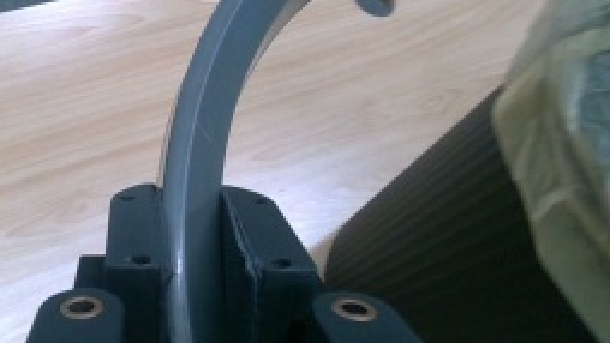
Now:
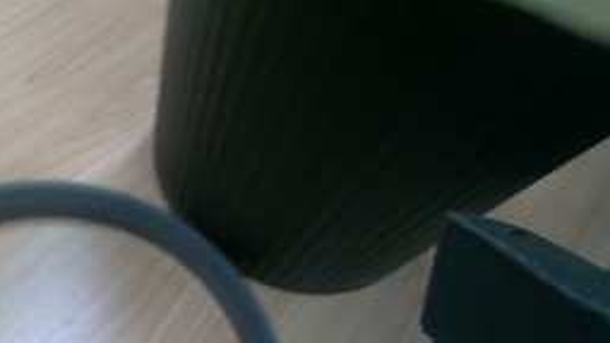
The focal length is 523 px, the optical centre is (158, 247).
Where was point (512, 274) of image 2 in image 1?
on the gripper
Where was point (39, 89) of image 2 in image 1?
[260, 169]
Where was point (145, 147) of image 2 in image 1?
[323, 247]
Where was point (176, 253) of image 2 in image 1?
out of view
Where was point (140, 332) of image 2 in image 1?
out of view
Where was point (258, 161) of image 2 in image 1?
[423, 330]
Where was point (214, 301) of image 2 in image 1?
out of view
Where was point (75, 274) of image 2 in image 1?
hidden
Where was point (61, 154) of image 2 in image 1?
hidden
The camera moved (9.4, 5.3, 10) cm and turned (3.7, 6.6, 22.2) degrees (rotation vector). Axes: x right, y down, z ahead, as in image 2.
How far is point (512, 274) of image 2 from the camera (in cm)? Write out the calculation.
Match in image 1: it moves with the camera, so can't triangulate
Depth by eye ≈ 7.5 cm
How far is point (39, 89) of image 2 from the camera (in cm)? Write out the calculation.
Match in image 1: (260, 169)
Lens distortion: small
Without the rotation = (260, 169) rotated by (-3.7, -6.6, -22.2) degrees = (170, 183)
Disparity in x = 170 − 39 = 131 px
Pixels from centre = 170 − 158 = 12 px
Depth = (focal length × move right − pixels from centre × move ahead) ÷ disparity = (523 × 9.4 − 12 × 10) ÷ 131 = (4916.2 − 120) ÷ 131 = 4796.2 ÷ 131 = 36.6 cm
